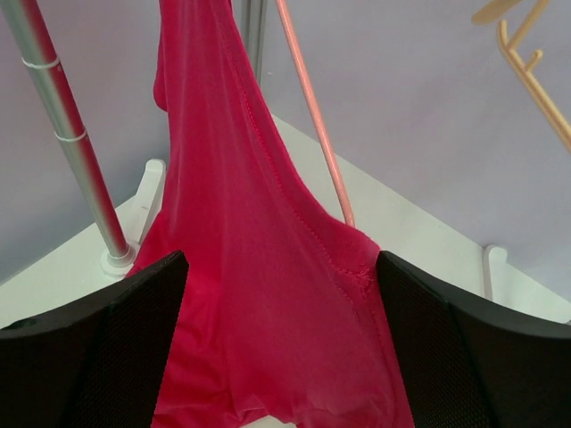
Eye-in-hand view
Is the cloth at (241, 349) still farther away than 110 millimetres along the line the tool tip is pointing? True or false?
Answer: False
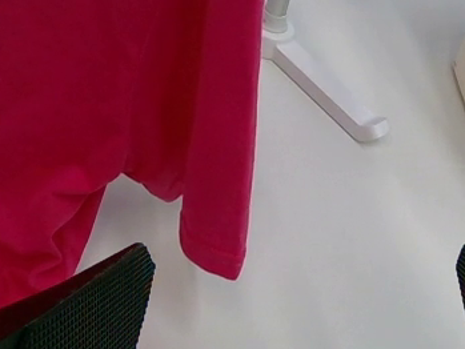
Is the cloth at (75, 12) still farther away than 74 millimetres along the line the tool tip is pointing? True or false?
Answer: True
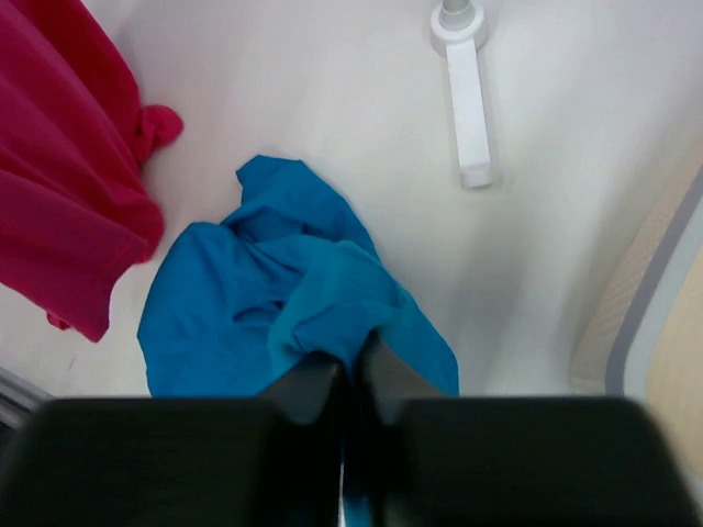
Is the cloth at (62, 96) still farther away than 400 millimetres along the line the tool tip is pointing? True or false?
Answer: False
